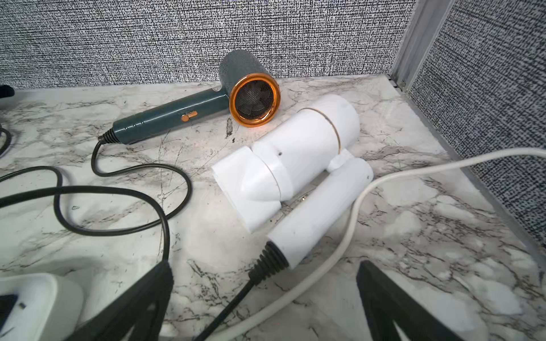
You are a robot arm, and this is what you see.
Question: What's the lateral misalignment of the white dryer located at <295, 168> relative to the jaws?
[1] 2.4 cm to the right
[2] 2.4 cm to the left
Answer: [1]

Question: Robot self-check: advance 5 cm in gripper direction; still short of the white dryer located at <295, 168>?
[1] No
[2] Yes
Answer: [2]

